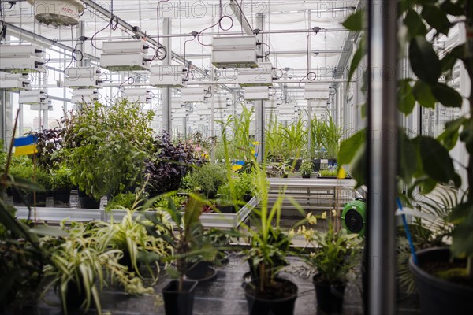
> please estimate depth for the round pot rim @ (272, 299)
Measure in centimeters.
About 277.5 centimeters.
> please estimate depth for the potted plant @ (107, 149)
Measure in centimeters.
About 418.0 centimeters.
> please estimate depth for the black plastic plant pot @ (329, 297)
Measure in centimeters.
About 282.2 centimeters.
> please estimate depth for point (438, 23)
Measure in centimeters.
About 284.1 centimeters.
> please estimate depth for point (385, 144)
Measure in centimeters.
About 250.3 centimeters.
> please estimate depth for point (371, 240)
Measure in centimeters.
About 252.4 centimeters.
